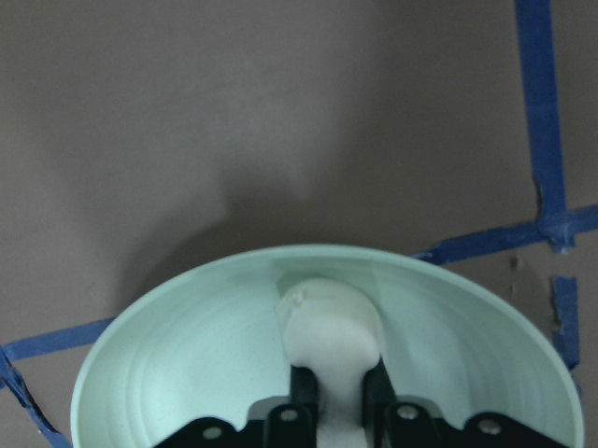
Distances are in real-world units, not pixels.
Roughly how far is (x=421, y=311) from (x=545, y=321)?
0.169 ft

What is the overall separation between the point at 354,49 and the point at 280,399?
11.5 centimetres

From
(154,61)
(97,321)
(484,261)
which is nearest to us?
(154,61)

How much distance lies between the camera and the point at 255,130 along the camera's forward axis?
0.483 ft

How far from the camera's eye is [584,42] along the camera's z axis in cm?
13.1

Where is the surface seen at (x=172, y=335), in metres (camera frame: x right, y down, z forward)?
(-0.052, 0.044, 0.174)

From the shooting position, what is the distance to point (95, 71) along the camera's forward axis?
0.14 metres

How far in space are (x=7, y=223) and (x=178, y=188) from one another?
0.234 ft

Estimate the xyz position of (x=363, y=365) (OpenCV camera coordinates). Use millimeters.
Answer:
(20, 45, 140)

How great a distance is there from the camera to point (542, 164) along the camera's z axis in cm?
14.7

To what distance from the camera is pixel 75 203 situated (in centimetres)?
16.2

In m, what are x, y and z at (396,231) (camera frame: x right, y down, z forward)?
(0.035, 0.002, 0.159)

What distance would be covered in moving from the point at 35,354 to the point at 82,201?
0.272ft

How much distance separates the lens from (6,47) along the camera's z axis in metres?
0.14

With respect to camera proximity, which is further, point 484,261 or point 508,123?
point 484,261

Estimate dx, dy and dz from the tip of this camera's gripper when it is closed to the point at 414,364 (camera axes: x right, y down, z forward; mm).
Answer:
(34, 0, 19)

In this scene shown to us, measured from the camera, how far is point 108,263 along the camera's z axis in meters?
0.17

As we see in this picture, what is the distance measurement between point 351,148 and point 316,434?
9.1 centimetres

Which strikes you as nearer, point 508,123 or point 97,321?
point 508,123

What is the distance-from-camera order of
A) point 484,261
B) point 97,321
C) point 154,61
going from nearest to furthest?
point 154,61
point 484,261
point 97,321

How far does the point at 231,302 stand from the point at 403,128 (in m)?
0.09

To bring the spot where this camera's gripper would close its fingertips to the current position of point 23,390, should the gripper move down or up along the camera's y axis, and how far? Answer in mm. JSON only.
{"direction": "down", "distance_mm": 20}

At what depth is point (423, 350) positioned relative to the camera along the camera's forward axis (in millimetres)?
175

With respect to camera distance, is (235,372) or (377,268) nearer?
(377,268)

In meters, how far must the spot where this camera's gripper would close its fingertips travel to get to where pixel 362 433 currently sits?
0.02

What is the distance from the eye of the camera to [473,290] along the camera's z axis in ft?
0.46

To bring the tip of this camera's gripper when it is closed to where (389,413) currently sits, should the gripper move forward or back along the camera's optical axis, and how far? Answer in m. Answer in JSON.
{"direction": "back", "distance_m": 0.047}
